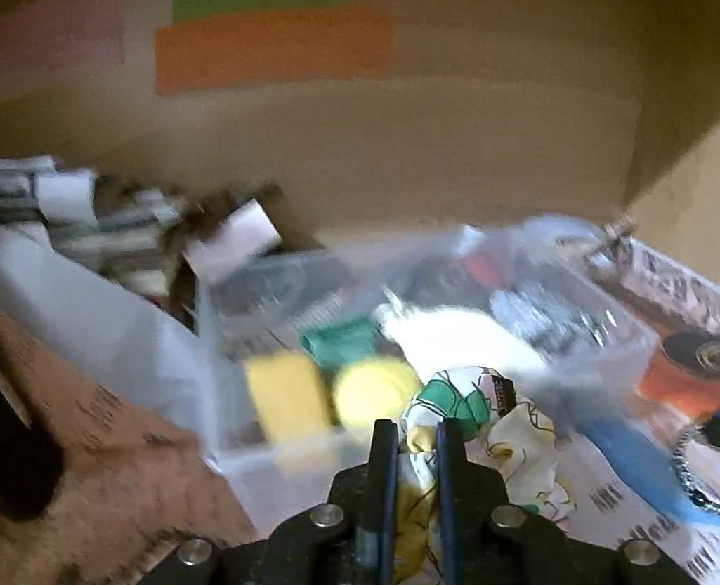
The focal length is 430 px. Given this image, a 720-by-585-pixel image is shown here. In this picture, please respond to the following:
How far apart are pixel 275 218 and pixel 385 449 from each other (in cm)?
32.6

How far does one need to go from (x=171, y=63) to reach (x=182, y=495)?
32.3 centimetres

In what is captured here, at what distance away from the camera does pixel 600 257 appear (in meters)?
0.494

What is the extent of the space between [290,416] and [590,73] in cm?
45.2

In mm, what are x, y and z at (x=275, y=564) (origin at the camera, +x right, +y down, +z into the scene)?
(-16, 46, 62)

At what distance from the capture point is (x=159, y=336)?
0.275 meters

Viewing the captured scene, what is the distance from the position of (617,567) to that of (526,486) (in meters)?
0.052

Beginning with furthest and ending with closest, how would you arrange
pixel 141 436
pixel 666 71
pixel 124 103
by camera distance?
pixel 666 71 > pixel 124 103 > pixel 141 436

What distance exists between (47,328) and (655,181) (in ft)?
1.971

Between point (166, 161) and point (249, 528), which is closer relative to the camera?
point (249, 528)

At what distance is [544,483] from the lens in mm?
108

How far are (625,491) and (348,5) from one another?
16.53 inches

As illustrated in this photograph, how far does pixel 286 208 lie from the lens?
1.295ft

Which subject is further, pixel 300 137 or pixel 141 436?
pixel 300 137

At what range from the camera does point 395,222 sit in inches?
16.94

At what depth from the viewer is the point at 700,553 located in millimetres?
151

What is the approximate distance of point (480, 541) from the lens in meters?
0.068

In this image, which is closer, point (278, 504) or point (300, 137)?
point (278, 504)

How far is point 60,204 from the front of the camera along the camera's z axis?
0.216 meters

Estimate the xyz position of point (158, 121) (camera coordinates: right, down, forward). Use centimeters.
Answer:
(-17.7, -14.8, 32.4)

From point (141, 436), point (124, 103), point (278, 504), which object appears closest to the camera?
point (278, 504)

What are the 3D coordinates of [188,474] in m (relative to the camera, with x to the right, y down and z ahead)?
(-0.107, 0.106, 0.230)

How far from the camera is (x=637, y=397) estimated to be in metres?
0.273
